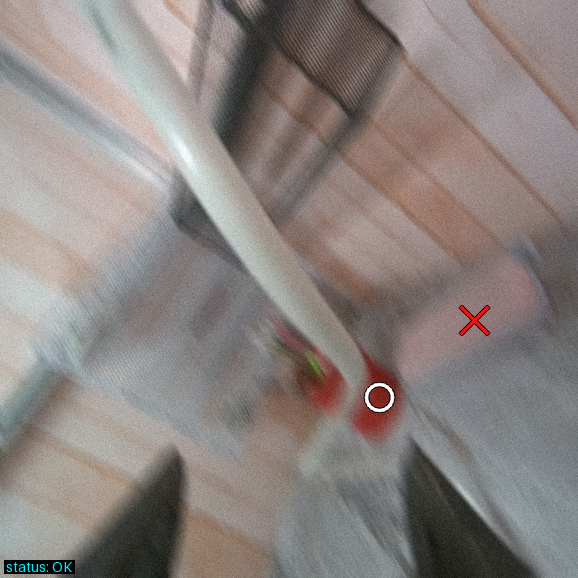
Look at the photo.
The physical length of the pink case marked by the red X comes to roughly 17.5 cm.
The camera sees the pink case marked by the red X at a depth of 34.2 cm.
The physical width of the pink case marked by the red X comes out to 7.4 cm.
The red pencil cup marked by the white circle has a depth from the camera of 42.0 cm.
